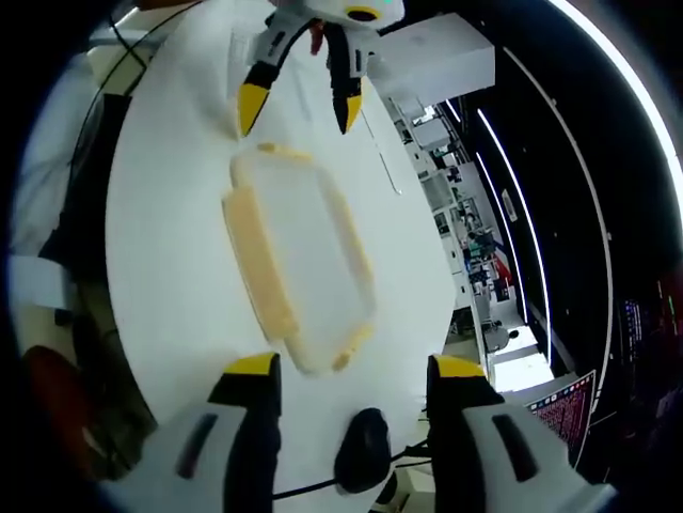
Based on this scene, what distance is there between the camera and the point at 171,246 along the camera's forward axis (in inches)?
3.93

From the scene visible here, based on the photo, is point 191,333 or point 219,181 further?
point 219,181

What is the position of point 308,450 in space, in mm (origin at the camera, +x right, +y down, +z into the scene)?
(-35, 151, 128)

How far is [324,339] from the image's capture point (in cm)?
19.0

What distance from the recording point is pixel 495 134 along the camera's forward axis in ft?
11.494

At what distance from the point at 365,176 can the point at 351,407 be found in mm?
375

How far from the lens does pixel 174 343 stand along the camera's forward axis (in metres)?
0.086

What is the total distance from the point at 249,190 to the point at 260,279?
0.066 metres

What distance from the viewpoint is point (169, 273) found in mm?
95

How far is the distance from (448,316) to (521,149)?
13.900 ft

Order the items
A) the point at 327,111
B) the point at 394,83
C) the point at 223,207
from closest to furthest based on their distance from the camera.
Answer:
the point at 223,207 → the point at 327,111 → the point at 394,83

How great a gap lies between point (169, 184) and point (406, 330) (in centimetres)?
36.6

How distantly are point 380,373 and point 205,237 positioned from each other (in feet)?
0.780

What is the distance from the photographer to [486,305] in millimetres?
3284

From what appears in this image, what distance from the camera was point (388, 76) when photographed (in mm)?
2204

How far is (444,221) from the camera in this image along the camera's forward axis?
2.583m

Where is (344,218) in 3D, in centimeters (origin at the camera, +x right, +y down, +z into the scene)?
(-1.2, -5.2, 28.1)

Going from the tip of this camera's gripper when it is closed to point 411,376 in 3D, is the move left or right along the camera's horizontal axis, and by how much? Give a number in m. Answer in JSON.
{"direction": "right", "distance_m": 0.083}

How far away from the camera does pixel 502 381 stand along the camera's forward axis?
3.534 meters

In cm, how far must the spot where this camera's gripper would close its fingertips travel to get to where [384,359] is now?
16.1

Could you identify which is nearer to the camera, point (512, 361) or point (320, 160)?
point (320, 160)

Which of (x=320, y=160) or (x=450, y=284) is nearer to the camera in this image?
(x=320, y=160)

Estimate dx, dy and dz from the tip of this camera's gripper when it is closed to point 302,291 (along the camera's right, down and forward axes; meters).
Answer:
(-0.054, -0.029, 0.058)

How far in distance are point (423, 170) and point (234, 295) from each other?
267.7 centimetres

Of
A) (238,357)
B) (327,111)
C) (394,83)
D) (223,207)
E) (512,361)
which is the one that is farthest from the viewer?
(512,361)

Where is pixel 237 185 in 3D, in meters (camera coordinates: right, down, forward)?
(-0.091, -0.058, 0.153)

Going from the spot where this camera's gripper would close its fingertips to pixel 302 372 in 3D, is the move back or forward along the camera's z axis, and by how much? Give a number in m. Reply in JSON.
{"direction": "forward", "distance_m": 0.029}
